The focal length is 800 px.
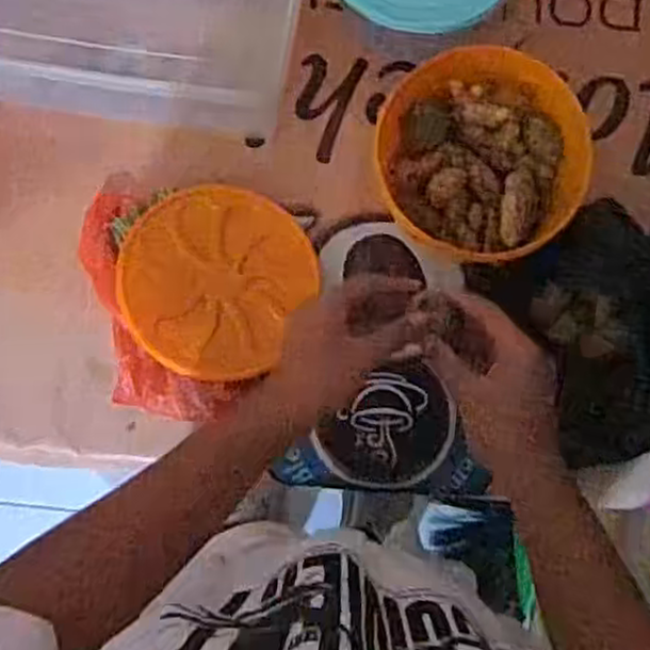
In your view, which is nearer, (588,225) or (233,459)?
(233,459)

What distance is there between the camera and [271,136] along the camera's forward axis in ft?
2.751

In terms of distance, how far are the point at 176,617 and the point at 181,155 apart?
577mm

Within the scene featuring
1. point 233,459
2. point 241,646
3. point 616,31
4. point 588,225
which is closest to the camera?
point 241,646

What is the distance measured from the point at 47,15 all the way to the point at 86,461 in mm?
444

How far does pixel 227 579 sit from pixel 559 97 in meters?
0.514

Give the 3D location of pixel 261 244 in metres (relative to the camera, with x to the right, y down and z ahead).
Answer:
(-0.063, -0.080, 0.792)

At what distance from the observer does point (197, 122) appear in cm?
84.0

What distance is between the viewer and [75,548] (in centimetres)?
50.5

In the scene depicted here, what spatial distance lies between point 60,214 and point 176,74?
0.190 meters

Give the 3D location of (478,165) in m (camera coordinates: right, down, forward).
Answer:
(0.148, -0.153, 0.766)

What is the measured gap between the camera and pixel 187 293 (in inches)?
30.14

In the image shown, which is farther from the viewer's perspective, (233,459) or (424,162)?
(424,162)

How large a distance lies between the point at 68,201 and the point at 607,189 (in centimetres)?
56.5

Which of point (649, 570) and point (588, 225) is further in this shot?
point (649, 570)

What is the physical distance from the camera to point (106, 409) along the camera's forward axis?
0.808 metres

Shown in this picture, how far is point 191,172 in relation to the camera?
83.9 cm

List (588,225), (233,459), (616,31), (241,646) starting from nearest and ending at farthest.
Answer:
(241,646) < (233,459) < (588,225) < (616,31)

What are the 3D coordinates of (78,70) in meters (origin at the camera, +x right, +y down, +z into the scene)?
(-0.252, -0.259, 0.814)

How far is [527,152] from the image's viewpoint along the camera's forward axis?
75.5cm

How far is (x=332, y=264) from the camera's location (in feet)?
2.633

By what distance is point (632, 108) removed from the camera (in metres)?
0.840

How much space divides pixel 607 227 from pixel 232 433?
0.426 meters
